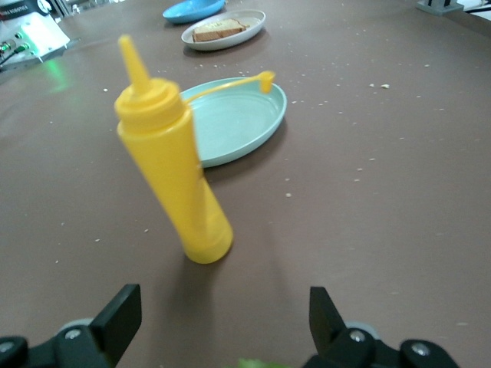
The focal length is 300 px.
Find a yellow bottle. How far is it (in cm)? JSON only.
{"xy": [156, 128], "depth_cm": 16.8}
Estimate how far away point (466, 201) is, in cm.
24.7
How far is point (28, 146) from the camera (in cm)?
50.5
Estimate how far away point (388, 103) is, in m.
0.370
